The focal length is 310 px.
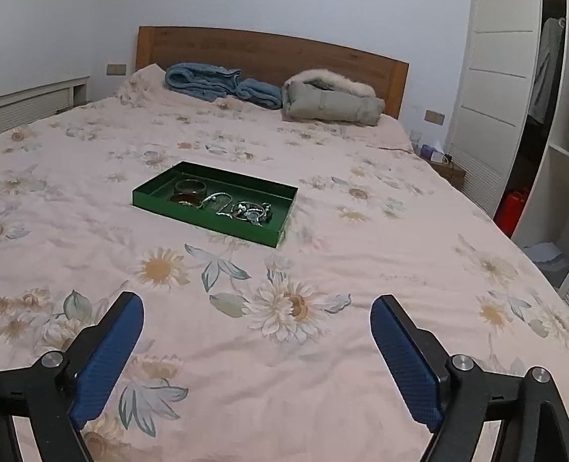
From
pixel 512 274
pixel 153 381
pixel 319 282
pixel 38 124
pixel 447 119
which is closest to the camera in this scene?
pixel 153 381

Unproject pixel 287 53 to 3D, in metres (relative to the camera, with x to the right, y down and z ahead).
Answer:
(0.038, -1.129, 1.771)

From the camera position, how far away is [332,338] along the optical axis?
38.3cm

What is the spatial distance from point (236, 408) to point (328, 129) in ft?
4.694

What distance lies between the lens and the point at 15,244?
0.388 meters

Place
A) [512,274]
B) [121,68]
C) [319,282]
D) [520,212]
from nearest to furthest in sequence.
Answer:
1. [319,282]
2. [512,274]
3. [520,212]
4. [121,68]

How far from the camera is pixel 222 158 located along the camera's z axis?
2.927ft

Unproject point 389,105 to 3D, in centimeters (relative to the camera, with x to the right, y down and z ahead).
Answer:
(72.8, -83.8, 192.0)

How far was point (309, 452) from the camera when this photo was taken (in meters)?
0.252

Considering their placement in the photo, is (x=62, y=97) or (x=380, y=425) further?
(x=62, y=97)

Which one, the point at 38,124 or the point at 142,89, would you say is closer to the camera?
the point at 38,124

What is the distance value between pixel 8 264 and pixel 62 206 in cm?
19.6

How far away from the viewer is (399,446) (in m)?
0.261

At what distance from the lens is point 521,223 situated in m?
1.382

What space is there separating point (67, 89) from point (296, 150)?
177.9 centimetres

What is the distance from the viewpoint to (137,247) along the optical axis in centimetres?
46.2

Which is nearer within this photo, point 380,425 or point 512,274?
point 380,425

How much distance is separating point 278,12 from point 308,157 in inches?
52.06

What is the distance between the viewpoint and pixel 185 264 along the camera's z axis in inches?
17.96

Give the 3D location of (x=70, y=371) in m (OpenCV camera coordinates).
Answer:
(-0.052, 0.037, 0.059)

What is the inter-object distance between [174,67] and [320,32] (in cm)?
98.1

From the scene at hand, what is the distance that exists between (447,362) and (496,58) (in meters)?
2.241

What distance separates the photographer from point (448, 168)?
179.8 centimetres
